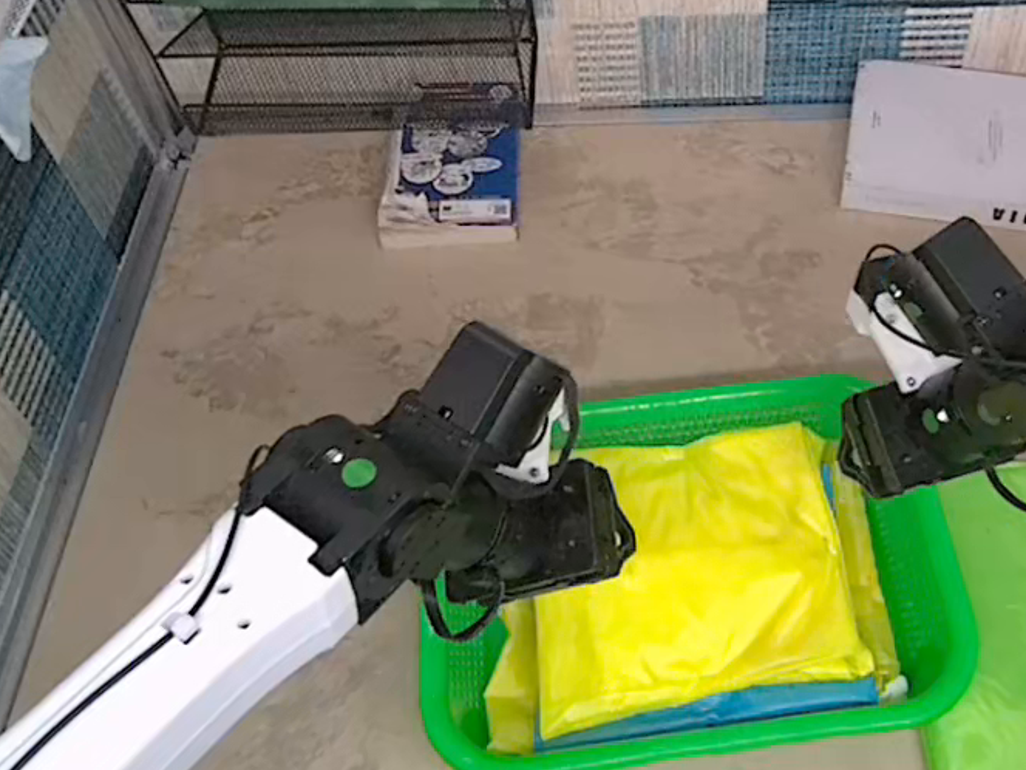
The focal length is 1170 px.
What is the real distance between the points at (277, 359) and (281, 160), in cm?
25.1
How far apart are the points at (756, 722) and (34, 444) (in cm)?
66.9
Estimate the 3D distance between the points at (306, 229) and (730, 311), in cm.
42.4
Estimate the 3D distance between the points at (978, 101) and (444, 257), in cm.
55.6
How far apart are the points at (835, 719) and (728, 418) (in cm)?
23.3
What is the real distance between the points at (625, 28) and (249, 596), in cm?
80.2
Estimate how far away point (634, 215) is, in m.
1.150
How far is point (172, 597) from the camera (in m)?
0.482
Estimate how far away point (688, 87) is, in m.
1.244
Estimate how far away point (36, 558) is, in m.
0.988
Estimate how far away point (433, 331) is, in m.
1.061
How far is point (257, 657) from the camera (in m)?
0.471
